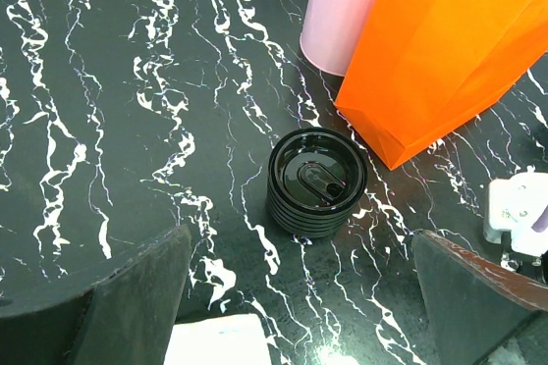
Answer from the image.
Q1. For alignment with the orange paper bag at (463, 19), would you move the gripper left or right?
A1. right

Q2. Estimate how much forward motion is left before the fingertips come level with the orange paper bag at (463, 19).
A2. 19.7 cm

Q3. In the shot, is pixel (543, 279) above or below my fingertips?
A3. below

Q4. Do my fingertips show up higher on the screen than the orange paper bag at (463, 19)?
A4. no

